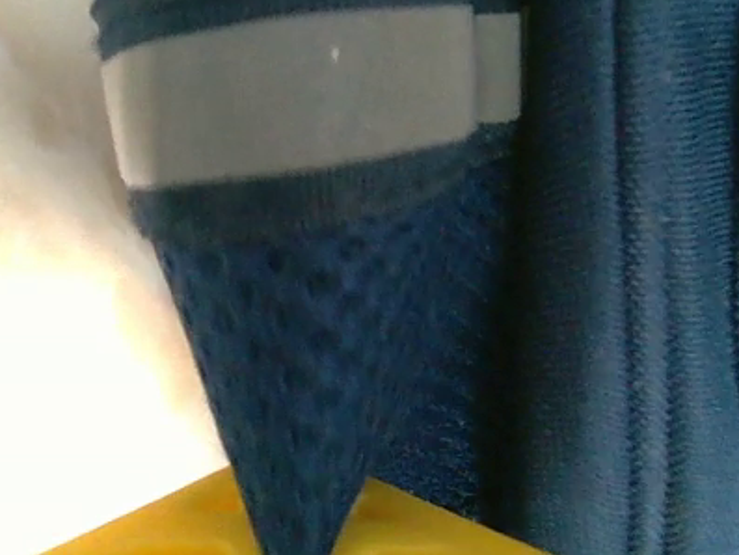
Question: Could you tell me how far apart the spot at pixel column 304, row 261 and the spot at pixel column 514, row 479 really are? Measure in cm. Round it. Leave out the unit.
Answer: 6

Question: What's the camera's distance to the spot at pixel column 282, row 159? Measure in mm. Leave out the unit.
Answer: 65

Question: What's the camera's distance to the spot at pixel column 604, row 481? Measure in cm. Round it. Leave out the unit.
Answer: 10

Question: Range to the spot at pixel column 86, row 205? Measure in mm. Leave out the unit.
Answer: 125

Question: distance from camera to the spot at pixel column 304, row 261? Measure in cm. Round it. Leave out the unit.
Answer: 7

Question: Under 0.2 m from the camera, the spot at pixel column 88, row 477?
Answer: yes

